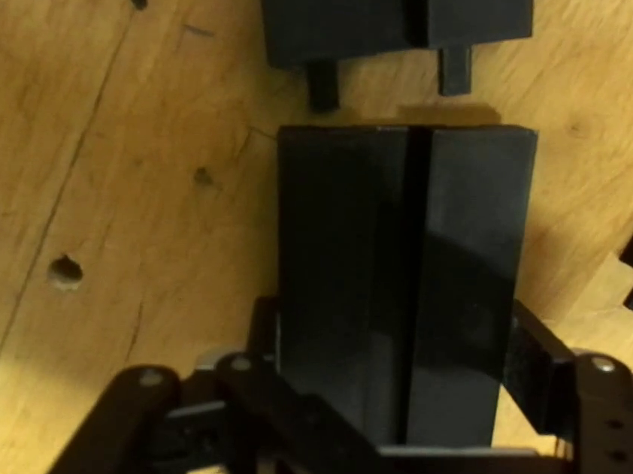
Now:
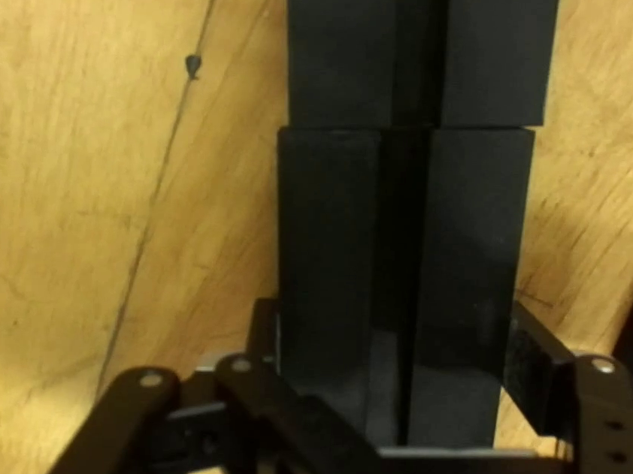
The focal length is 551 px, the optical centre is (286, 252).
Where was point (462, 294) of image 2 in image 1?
moved
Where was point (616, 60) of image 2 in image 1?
out of view
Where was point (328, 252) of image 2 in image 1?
moved
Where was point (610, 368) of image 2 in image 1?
on the gripper
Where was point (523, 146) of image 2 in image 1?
moved
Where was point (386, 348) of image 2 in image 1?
moved
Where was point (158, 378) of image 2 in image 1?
on the gripper
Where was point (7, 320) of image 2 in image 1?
out of view
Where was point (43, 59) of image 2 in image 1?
out of view
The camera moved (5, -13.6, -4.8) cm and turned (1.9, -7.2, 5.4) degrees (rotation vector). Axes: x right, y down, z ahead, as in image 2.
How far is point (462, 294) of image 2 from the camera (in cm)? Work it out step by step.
Same point in image 1: it moved, so can't triangulate
Depth by eye: about 14.1 cm
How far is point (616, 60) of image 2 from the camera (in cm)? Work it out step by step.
Same point in image 1: out of view, so can't triangulate
Depth by eye: about 14.6 cm
